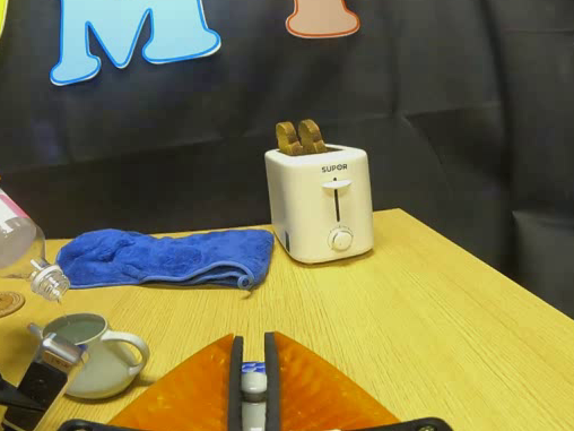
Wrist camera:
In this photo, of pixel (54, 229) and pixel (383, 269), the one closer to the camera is pixel (383, 269).
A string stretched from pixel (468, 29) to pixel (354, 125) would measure 32.8 cm.
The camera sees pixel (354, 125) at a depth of 68.6 cm.
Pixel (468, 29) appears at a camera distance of 53.9 cm.
